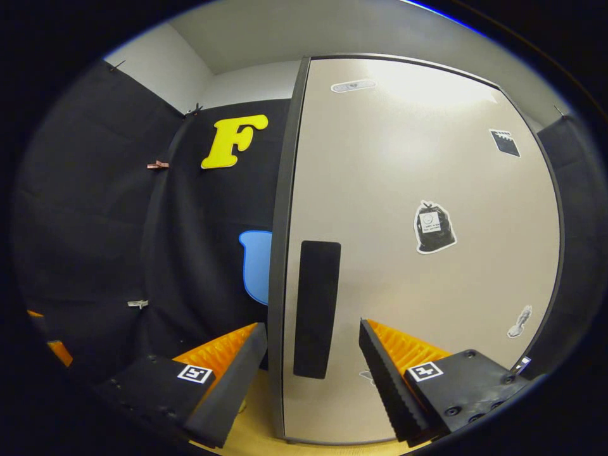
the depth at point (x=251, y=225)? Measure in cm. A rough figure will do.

Maybe 78 cm.

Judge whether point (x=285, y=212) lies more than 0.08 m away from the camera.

Yes.

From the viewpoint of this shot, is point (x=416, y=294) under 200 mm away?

Yes.

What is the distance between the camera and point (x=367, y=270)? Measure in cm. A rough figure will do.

17 cm, roughly.

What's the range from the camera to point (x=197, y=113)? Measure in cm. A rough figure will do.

I'd say 91 cm.

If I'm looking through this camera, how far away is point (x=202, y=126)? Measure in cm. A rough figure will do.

I'd say 88 cm.

